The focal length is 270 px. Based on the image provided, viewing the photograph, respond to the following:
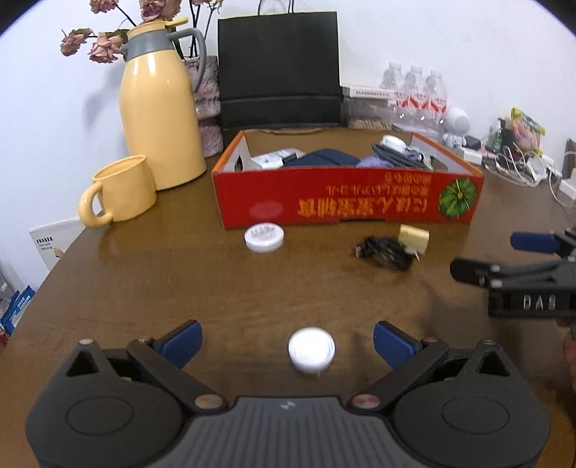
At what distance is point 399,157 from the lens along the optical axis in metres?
0.278

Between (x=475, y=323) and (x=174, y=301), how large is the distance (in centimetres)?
25.6

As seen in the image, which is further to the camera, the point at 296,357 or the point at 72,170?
the point at 72,170

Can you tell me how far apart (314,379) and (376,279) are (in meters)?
0.109

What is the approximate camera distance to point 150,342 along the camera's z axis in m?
0.099

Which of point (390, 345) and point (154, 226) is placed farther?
point (154, 226)

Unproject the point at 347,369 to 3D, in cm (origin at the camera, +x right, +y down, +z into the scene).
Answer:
(3.8, 7.1, 16.1)

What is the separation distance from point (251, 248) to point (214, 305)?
76mm

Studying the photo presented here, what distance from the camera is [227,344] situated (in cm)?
18.0

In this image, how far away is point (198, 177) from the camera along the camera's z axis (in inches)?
17.72

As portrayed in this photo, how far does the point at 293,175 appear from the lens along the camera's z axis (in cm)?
25.6

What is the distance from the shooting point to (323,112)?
1.632ft

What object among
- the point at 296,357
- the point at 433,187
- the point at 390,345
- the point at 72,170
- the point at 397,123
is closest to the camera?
the point at 390,345

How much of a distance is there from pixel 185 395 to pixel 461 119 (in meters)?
0.786

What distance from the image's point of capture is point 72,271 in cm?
25.5

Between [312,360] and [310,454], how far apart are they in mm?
114

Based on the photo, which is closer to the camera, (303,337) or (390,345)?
(390,345)

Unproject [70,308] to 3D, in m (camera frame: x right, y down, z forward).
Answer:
(-0.228, 0.051, 0.206)

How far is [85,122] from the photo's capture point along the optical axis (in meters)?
0.535

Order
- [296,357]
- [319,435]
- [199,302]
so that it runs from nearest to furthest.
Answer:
[319,435] < [296,357] < [199,302]

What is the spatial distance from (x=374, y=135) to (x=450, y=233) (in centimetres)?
25.1

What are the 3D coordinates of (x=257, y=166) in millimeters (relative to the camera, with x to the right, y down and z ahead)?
(-43, -128, 351)

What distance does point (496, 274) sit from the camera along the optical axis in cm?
13.0
